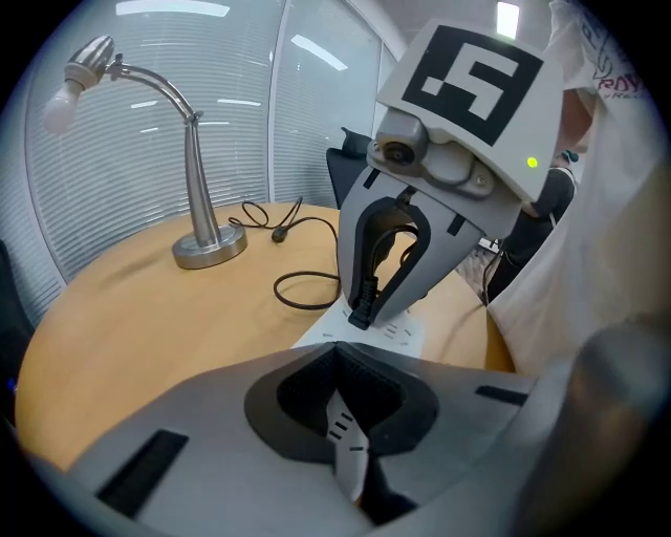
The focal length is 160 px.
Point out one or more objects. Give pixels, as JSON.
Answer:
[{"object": "strip", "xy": [348, 445]}]

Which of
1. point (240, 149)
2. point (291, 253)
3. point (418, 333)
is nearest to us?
point (418, 333)

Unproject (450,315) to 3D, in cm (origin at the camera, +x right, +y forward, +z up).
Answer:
(15.6, 18.0, -6.6)

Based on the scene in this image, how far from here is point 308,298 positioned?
0.188 m

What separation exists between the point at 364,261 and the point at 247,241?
0.285 m

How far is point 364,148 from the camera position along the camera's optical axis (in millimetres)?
905

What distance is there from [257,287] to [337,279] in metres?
0.110

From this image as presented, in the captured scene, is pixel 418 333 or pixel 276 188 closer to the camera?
pixel 418 333

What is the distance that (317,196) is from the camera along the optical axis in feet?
3.598

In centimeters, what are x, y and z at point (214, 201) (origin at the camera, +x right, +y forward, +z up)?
(-55.3, 59.9, 29.7)

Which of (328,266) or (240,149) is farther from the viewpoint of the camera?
(240,149)

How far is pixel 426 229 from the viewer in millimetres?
102

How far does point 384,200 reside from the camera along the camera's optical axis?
4.50 inches

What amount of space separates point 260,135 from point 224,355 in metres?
0.915

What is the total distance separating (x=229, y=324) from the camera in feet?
0.473

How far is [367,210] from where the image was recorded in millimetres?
122

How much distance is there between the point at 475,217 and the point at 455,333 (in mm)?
144

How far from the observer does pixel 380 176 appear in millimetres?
114
